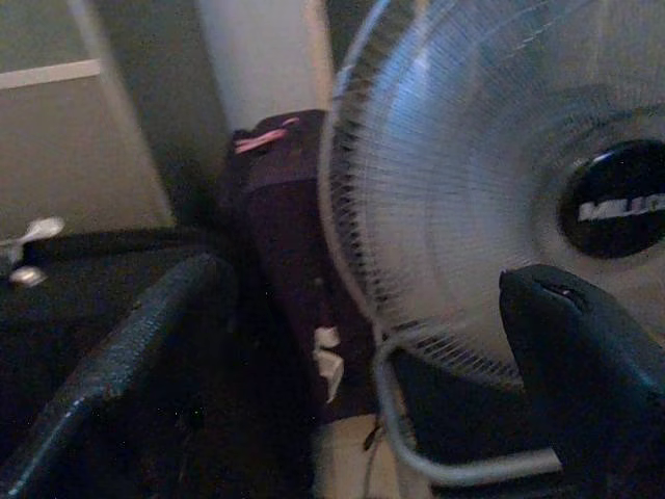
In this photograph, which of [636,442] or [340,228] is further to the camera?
[340,228]

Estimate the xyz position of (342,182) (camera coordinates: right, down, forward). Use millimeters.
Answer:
(5, -54, 349)

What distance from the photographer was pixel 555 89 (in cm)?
28.1

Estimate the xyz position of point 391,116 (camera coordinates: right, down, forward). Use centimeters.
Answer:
(4.1, -9.7, 31.1)

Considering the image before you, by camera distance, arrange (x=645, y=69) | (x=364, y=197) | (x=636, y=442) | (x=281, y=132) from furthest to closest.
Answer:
1. (x=281, y=132)
2. (x=364, y=197)
3. (x=645, y=69)
4. (x=636, y=442)

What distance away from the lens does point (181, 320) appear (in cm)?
7.4

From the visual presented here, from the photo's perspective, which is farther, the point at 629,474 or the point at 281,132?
the point at 281,132

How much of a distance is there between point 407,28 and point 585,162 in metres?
0.147

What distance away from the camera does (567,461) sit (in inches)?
3.01

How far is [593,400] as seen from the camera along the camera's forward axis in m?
0.068

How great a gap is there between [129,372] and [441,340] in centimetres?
38.0

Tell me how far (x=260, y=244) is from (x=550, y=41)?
486 mm

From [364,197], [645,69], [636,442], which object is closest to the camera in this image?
[636,442]

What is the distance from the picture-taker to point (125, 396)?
60 millimetres

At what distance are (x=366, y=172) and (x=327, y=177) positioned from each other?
0.109 feet

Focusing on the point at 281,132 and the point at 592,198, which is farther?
the point at 281,132

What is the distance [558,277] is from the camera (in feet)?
0.283

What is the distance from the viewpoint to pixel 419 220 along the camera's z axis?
1.130 feet

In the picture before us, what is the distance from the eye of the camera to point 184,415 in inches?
2.96

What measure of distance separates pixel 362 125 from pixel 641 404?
287 millimetres

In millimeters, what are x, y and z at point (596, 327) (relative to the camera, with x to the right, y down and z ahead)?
(43, 13, 70)

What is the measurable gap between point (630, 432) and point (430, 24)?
0.912 ft

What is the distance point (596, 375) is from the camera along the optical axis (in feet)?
0.221
